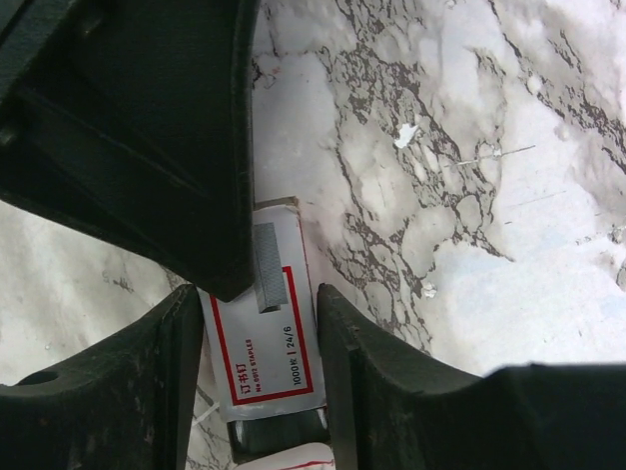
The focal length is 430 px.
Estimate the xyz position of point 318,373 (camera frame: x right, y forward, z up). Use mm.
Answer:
(2, 143, -46)

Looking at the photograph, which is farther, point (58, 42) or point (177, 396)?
point (177, 396)

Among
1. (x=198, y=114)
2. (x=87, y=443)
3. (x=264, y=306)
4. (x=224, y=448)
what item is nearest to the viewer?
(x=87, y=443)

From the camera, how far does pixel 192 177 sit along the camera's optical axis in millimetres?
101

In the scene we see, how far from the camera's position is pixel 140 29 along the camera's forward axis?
8.2 cm

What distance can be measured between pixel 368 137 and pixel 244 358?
0.086m

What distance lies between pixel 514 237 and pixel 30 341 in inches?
7.05

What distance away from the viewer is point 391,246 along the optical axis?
0.156 m

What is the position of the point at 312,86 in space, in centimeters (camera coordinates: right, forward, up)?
(-0.1, 14.9, 5.1)

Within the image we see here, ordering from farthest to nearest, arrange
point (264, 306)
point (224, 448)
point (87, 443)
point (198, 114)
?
point (224, 448), point (264, 306), point (198, 114), point (87, 443)

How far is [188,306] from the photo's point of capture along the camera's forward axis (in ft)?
0.397

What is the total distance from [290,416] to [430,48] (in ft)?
0.435

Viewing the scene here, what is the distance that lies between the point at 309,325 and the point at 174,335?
1.98 inches

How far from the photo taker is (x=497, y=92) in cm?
15.4

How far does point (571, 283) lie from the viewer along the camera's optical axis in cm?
16.2

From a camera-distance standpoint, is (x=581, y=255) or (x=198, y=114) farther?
(x=581, y=255)

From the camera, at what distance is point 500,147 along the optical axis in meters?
0.156

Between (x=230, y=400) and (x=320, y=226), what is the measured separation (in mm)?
66

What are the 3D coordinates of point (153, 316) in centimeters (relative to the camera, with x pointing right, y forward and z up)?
(-4.0, 10.6, -2.0)

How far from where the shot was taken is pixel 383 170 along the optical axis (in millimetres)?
153

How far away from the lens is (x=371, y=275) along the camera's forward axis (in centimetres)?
15.7

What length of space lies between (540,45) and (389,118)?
0.056m

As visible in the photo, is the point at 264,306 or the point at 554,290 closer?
the point at 264,306
